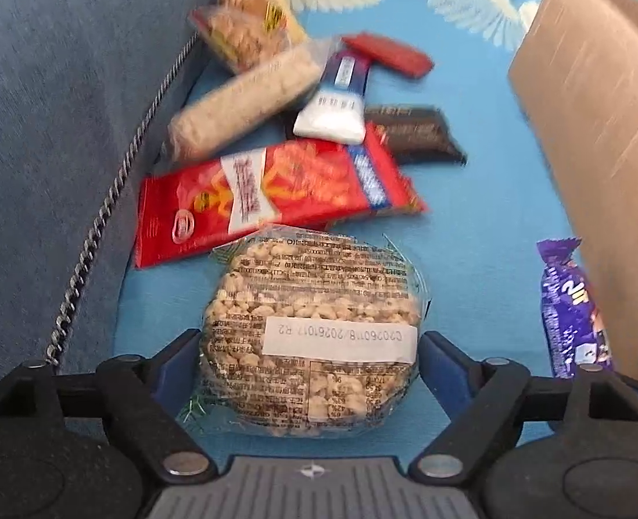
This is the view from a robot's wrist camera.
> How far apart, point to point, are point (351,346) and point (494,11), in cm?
about 50.2 centimetres
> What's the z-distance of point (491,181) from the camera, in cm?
about 27.7 centimetres
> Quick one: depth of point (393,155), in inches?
about 10.2 inches
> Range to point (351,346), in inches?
about 5.5 inches
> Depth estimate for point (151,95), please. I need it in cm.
about 21.7 centimetres
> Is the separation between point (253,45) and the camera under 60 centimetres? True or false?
true
